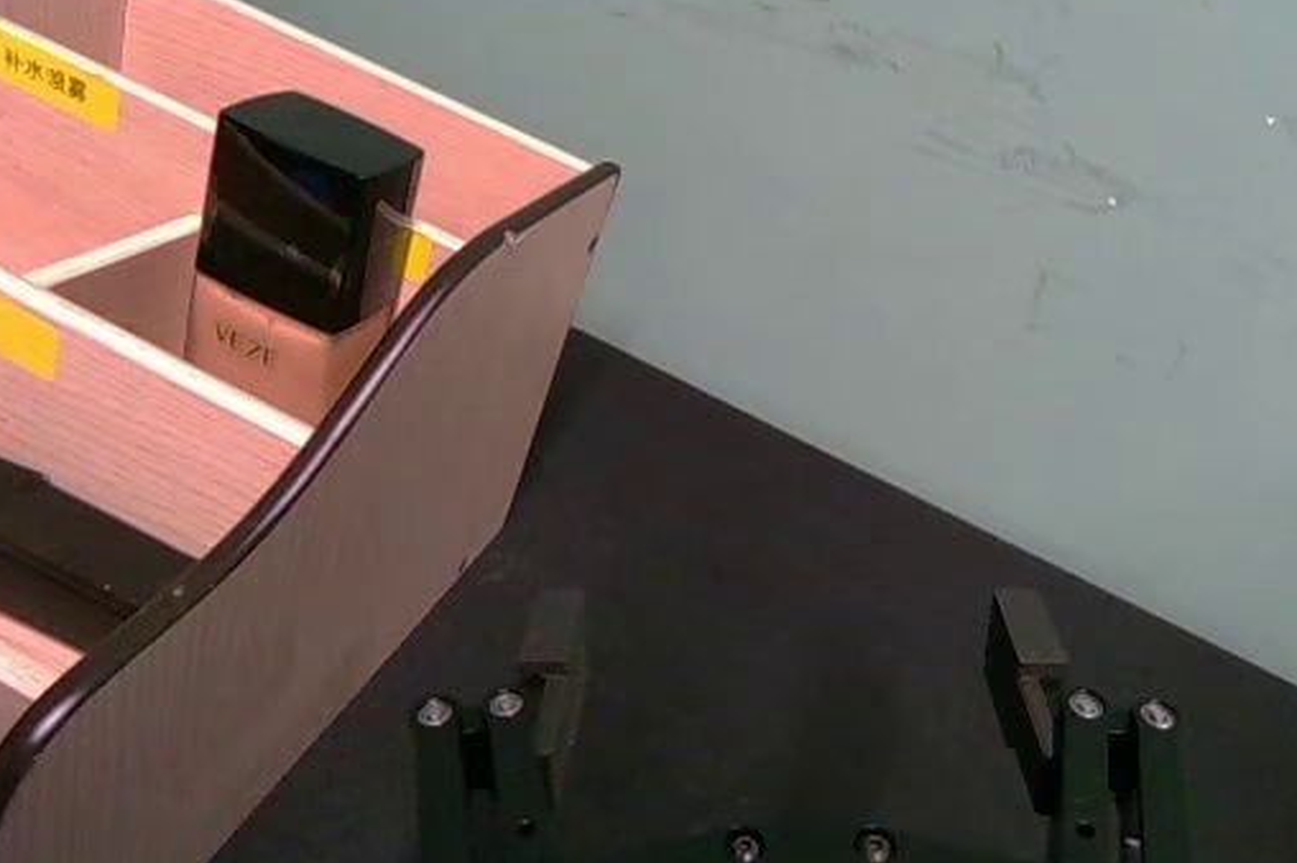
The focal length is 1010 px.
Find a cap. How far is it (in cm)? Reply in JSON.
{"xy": [307, 202], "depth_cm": 21.2}
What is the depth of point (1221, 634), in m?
0.495
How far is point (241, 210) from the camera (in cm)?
21.6
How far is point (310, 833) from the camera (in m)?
0.237
